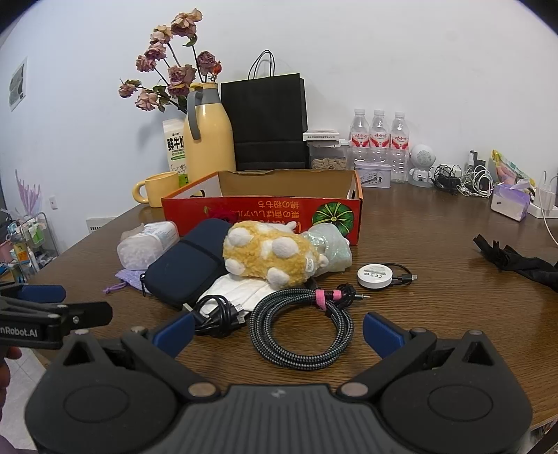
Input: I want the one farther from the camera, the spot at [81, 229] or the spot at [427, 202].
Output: the spot at [81, 229]
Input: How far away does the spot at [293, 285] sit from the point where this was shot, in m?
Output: ~0.248 metres
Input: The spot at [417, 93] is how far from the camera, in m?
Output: ~0.621 metres
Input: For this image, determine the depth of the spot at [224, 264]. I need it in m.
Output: ~0.294 metres
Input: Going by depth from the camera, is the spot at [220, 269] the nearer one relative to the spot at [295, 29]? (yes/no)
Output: yes
